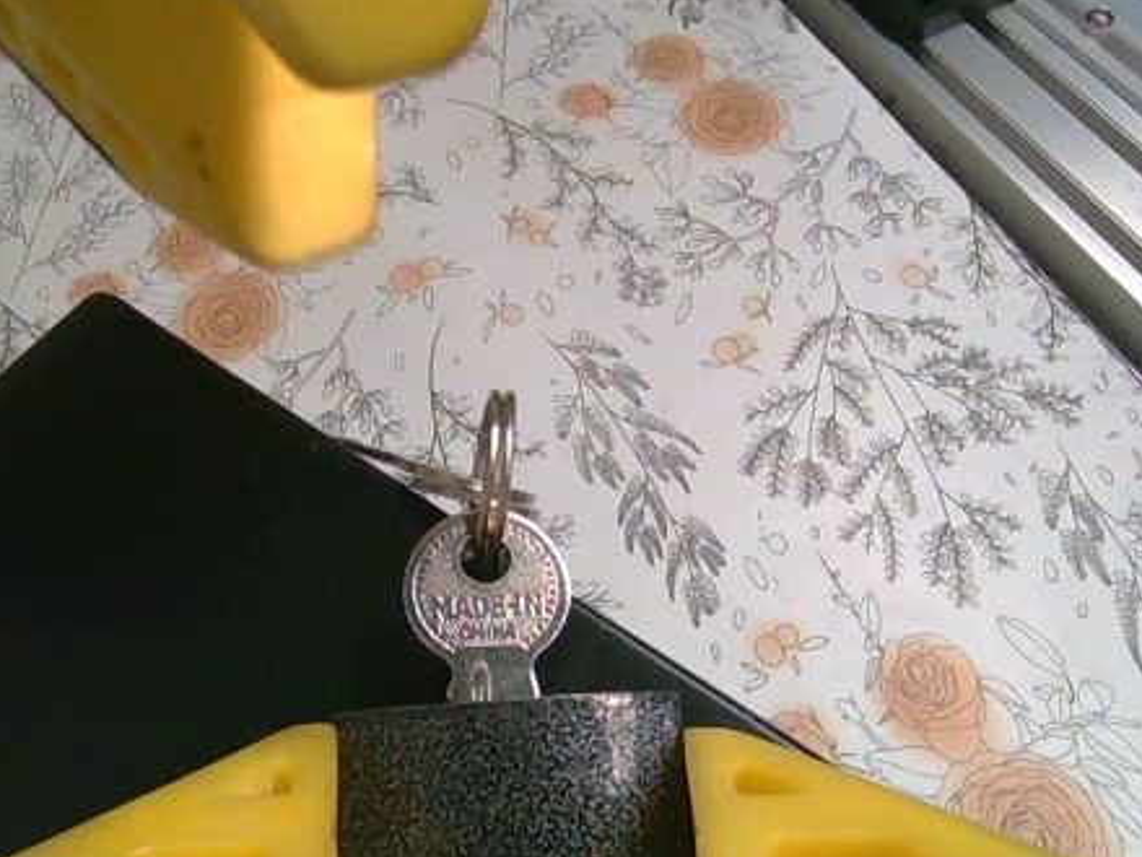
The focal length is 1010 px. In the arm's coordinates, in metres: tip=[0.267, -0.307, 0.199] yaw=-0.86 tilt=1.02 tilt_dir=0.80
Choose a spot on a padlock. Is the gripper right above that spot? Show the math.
Padlock: at (502, 853)
Where the gripper would land: (516, 782)
Error right in the picture: about 0.000 m
Error up in the picture: about -0.008 m
Picture right, in the arm's axes = (cos(yaw), sin(yaw)) = (cos(-0.86), sin(-0.86)) = (0.652, -0.758)
Picture up, in the arm's axes = (-sin(yaw), cos(yaw)) = (0.758, 0.652)
Move = error right * picture right + error up * picture up = 0.000 * (0.652, -0.758) + (-0.008) * (0.758, 0.652) = (-0.006, -0.005) m
Goal = tip + move = (0.267, -0.307) + (-0.006, -0.005) = (0.261, -0.312) m
Distance to move = sqrt((-0.006)^2 + (-0.005)^2) = 0.008 m
Lined up (within 0.02 m)? 0.008 < 0.02, so yes
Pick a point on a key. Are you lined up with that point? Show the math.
Key: at (484, 598)
Where the gripper would land: (516, 782)
Error right in the picture: about -0.002 m
Error up in the picture: about 0.016 m
Picture right, in the arm's axes = (cos(yaw), sin(yaw)) = (cos(-0.86), sin(-0.86)) = (0.652, -0.758)
Picture up, in the arm's axes = (-sin(yaw), cos(yaw)) = (0.758, 0.652)
Move = error right * picture right + error up * picture up = -0.002 * (0.652, -0.758) + 0.016 * (0.758, 0.652) = (0.011, 0.012) m
Goal = tip + move = (0.267, -0.307) + (0.011, 0.012) = (0.278, -0.295) m
Distance to move = sqrt(0.011^2 + 0.012^2) = 0.016 m
Lined up (within 0.02 m)? 0.016 < 0.02, so yes
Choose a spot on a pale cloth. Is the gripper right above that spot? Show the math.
Pale cloth: at (878, 385)
Where the gripper would land: (516, 782)
Error right in the picture: about 0.090 m
Error up in the picture: about 0.156 m
Picture right, in the arm's axes = (cos(yaw), sin(yaw)) = (cos(-0.86), sin(-0.86)) = (0.652, -0.758)
Picture up, in the arm's axes = (-sin(yaw), cos(yaw)) = (0.758, 0.652)
Move = error right * picture right + error up * picture up = 0.090 * (0.652, -0.758) + 0.156 * (0.758, 0.652) = (0.177, 0.033) m
Goal = tip + move = (0.267, -0.307) + (0.177, 0.033) = (0.444, -0.274) m
Distance to move = sqrt(0.177^2 + 0.033^2) = 0.180 m
Lined up (within 0.02 m)? 0.180 >= 0.02, so no
